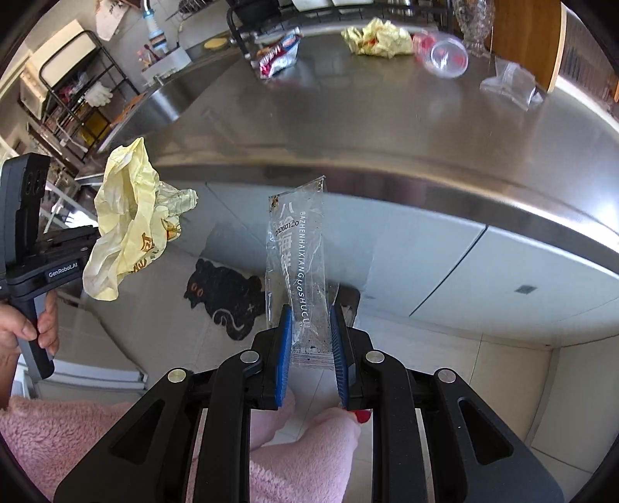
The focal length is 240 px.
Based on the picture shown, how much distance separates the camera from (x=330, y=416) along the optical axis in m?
0.583

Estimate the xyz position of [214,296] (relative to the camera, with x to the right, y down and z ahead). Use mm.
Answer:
(-468, 212, 1099)

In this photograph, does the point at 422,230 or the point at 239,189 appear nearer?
the point at 422,230

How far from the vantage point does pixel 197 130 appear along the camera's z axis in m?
0.262

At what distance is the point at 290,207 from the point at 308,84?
7.58 inches

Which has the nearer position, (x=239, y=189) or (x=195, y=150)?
(x=195, y=150)

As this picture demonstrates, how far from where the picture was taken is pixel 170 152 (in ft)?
0.865

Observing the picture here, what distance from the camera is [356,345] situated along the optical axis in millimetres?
85

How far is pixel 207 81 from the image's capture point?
601 mm

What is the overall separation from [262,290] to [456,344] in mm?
851

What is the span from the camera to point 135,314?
123.2 cm

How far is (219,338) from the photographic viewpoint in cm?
100.9

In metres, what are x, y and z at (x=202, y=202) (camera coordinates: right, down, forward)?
(-0.197, -0.095, 0.403)

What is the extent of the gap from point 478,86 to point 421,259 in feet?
0.833

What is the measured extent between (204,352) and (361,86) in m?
1.177

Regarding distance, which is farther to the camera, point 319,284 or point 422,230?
point 422,230

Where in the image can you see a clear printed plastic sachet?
(300,271)

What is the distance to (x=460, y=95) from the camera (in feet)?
0.572
